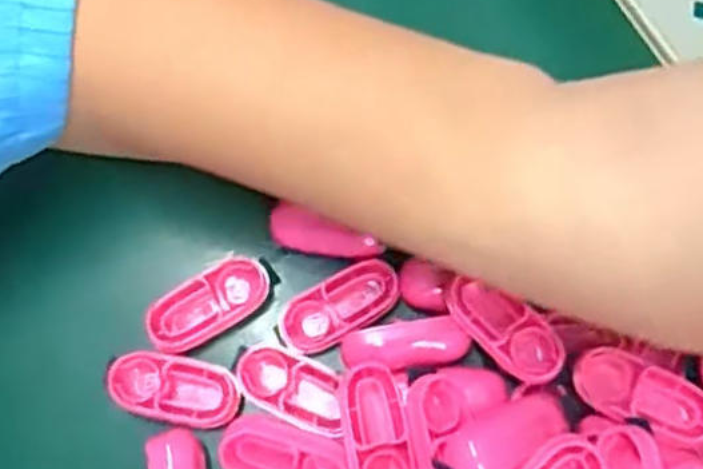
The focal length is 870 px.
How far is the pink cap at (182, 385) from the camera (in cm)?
22.8
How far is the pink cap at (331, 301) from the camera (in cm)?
23.4
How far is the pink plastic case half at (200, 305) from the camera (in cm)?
23.5
